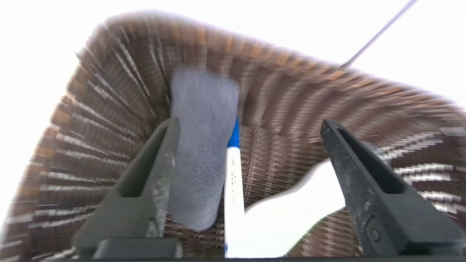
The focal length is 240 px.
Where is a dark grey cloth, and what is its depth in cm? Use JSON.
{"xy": [204, 90], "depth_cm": 18.3}
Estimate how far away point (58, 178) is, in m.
0.147
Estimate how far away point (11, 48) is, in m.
0.269
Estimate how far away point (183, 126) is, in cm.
18.1
